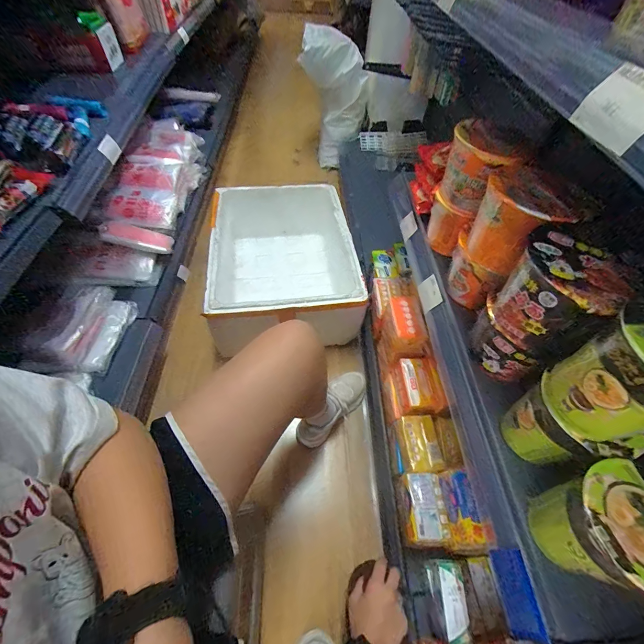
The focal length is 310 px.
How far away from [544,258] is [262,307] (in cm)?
63.8

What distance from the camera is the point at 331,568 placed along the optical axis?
0.712m

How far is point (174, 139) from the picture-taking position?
4.051ft

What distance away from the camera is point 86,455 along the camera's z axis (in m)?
0.258

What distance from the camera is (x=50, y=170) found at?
0.633 m

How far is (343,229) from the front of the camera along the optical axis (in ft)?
3.453

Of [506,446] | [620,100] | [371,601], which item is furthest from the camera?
[371,601]

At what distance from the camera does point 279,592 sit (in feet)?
2.272

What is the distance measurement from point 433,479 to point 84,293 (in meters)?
0.975

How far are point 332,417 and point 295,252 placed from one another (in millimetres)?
730

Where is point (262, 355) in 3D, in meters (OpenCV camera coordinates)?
(-0.094, 0.052, 0.483)

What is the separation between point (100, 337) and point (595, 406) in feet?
3.240

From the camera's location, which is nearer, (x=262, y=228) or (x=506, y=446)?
(x=506, y=446)

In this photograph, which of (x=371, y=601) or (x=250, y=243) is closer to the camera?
(x=371, y=601)

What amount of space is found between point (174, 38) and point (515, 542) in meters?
1.842

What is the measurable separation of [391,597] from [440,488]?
18.6 centimetres

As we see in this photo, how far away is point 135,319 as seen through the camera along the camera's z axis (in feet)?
2.906

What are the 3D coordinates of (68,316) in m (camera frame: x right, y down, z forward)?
(-0.654, -0.014, 0.794)

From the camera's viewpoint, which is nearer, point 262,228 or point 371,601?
point 371,601

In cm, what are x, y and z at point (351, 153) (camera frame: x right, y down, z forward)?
(16.0, -93.1, 169.7)

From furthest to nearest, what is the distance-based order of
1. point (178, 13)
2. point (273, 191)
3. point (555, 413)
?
1. point (178, 13)
2. point (273, 191)
3. point (555, 413)

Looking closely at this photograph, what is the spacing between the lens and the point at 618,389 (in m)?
0.252

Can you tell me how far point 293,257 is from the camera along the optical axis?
127.2 centimetres
